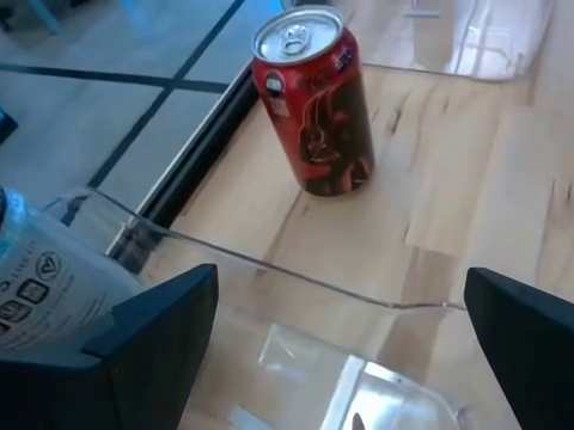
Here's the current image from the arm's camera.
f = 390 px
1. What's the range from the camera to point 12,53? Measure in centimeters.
273.4 cm
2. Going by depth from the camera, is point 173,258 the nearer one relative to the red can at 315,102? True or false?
false
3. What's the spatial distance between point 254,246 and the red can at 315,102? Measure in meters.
0.125 m
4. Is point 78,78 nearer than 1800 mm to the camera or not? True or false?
false
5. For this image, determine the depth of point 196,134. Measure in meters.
0.363 m
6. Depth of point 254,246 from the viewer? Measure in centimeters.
29.9 cm
